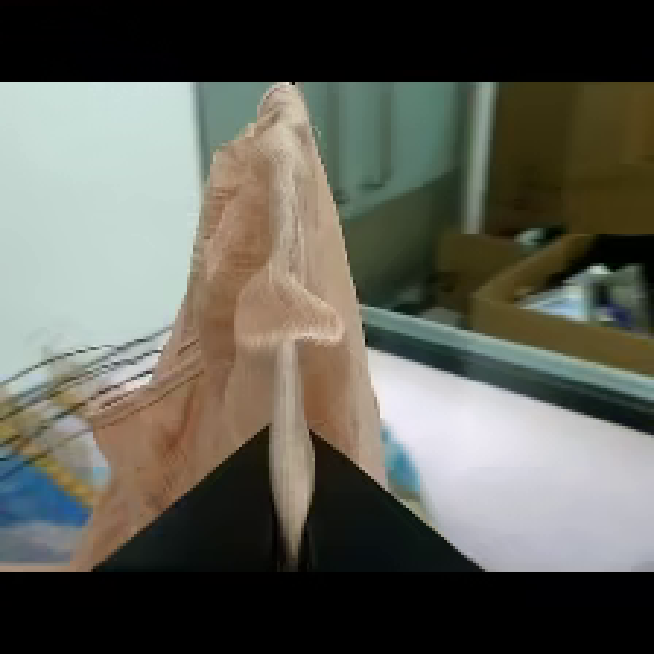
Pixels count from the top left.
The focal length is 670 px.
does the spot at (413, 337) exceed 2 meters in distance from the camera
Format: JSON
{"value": false}

